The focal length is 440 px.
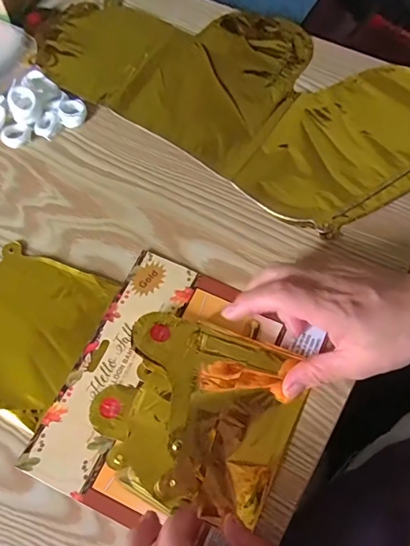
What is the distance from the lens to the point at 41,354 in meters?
0.328

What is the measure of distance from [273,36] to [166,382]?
388mm

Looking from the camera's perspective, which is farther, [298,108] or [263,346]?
[298,108]

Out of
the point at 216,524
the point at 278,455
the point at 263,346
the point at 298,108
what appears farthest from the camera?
the point at 298,108

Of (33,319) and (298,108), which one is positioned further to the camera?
(298,108)

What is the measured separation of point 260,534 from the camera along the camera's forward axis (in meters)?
0.268

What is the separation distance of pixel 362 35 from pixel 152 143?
0.676 metres

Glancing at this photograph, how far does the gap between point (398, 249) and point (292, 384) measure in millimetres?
157

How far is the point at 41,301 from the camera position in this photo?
0.349 metres

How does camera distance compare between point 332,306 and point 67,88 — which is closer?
point 332,306

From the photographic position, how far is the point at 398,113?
44.0 centimetres

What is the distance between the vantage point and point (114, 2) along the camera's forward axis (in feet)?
1.715

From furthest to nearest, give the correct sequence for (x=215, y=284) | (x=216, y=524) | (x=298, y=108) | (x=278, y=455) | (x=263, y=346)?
1. (x=298, y=108)
2. (x=215, y=284)
3. (x=263, y=346)
4. (x=278, y=455)
5. (x=216, y=524)

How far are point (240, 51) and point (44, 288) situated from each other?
324 millimetres

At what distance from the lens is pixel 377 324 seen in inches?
11.02

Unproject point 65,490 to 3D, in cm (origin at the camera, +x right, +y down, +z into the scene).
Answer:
(-9.5, 15.0, 27.9)

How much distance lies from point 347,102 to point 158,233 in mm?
223

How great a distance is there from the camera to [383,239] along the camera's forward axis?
0.385m

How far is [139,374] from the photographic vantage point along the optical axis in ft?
1.047

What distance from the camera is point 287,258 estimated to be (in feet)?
1.233

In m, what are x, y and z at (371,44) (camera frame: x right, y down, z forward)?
(0.307, -0.415, 0.918)

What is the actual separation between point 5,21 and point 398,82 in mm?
410

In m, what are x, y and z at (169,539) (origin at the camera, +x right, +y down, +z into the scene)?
(-0.018, 0.138, 0.210)
